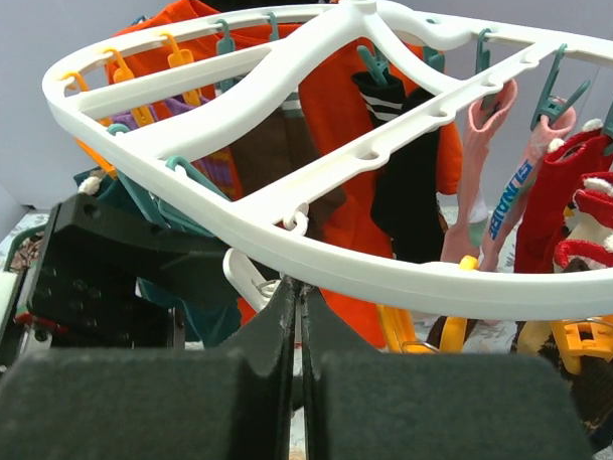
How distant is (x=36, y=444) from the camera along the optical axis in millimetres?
29

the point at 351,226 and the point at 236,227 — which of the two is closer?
the point at 236,227

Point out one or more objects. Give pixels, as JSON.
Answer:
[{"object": "white clip", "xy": [244, 280]}]

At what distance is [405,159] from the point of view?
1.560 ft

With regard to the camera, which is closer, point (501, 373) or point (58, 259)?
point (501, 373)

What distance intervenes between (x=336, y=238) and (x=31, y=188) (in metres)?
0.771

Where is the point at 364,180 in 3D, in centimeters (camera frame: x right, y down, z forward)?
(8.1, -6.9, 55.4)

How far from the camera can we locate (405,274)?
4.64 inches

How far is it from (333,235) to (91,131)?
467 mm

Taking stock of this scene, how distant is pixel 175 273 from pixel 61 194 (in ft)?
2.946

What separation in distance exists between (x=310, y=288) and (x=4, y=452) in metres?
0.104

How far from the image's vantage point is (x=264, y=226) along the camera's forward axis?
13.1 centimetres

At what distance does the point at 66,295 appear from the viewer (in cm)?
16.7

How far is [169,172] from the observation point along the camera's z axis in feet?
0.495

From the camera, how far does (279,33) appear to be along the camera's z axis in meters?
0.411

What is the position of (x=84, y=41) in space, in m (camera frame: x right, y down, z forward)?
(-0.377, -0.319, 0.662)

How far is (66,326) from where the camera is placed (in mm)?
163

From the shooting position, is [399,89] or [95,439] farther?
[399,89]
